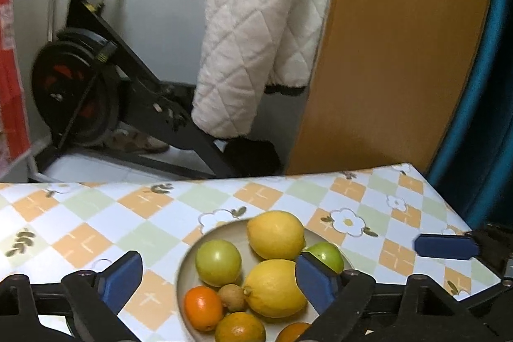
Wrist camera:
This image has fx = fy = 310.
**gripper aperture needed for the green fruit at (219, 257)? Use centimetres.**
4.4

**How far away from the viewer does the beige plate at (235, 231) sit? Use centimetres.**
35.4

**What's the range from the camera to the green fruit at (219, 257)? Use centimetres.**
29.1

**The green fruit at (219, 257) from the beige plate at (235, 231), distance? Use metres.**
0.068

